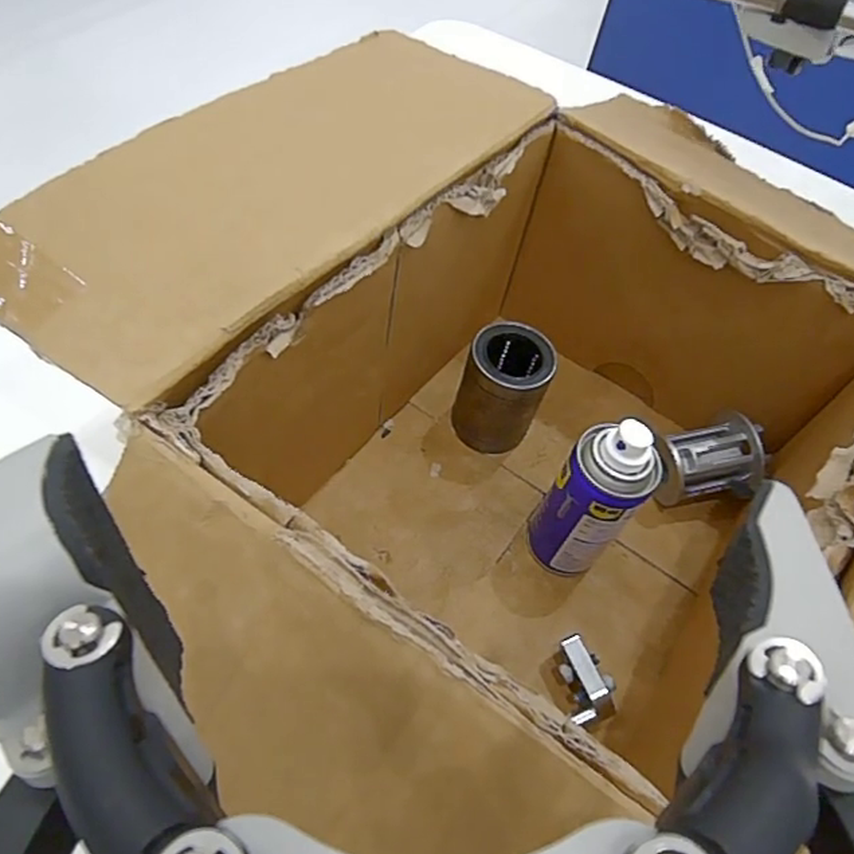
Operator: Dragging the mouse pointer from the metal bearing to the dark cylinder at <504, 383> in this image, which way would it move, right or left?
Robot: Left
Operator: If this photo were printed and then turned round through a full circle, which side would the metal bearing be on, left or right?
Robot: Right
